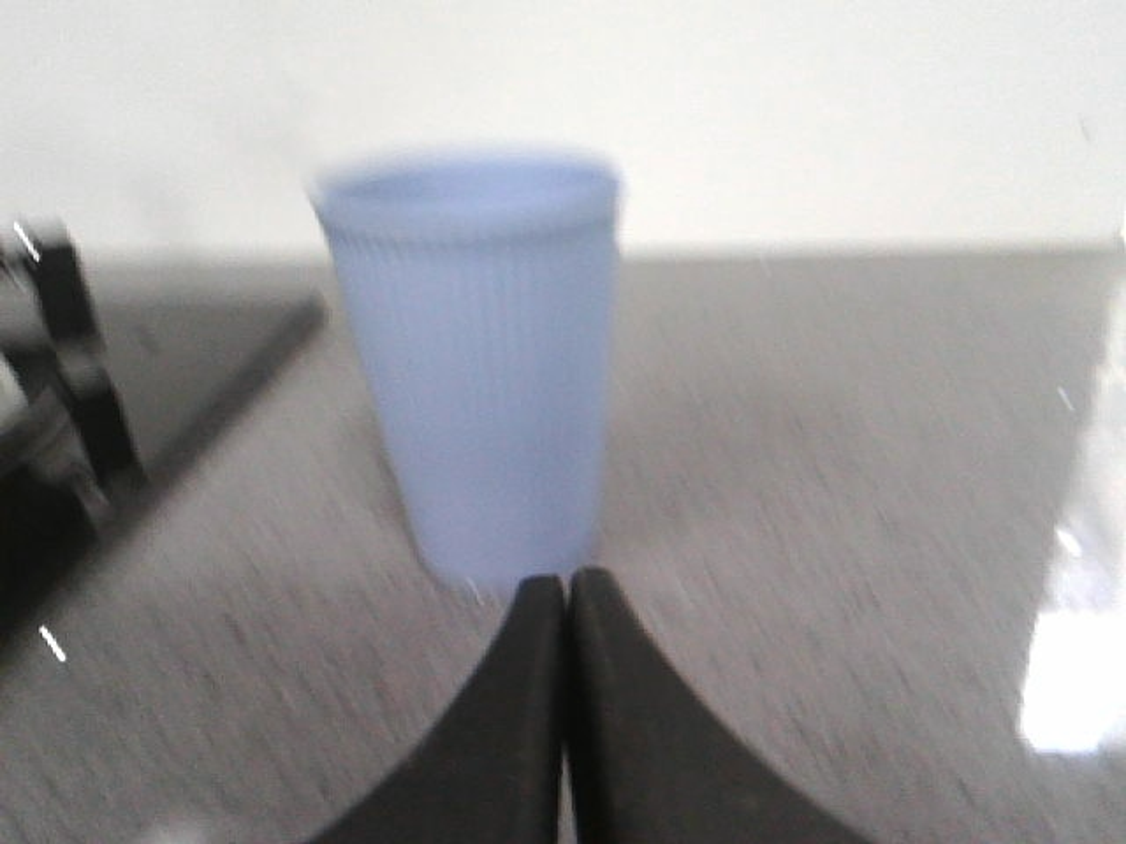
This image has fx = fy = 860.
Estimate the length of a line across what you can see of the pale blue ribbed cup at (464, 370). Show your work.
Physical size ~ 6.5 cm
Edge pixels: (365, 370), (606, 370)
Size in the image = 606 - 365 = 241 px
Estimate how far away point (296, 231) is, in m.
0.58
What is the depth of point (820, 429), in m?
0.34
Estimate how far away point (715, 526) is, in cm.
27.9
